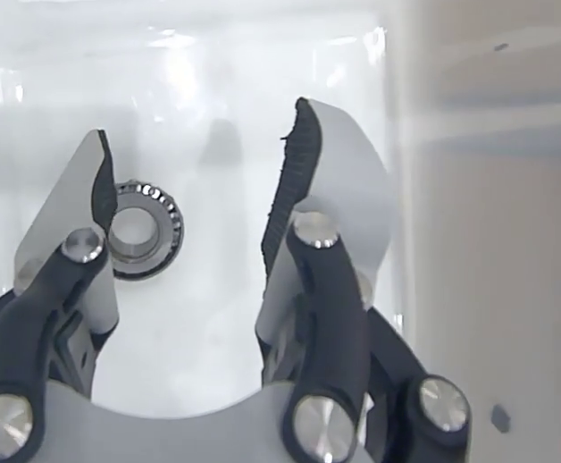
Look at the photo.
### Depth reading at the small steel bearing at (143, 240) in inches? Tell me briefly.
Somewhere near 6.5 inches.

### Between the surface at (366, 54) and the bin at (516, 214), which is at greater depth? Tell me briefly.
The farther one is the surface at (366, 54).

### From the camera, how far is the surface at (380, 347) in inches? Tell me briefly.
I'd say 3.6 inches.

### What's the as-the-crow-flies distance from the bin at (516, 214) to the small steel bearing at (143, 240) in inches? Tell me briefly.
Straight line: 5.0 inches.

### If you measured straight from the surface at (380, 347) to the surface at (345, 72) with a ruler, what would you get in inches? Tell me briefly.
approx 4.9 inches

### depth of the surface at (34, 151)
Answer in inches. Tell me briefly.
Its depth is about 5.9 inches.

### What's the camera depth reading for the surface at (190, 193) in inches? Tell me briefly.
About 6.8 inches from the camera.

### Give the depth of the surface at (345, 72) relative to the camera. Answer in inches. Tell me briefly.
The depth is 7.0 inches.

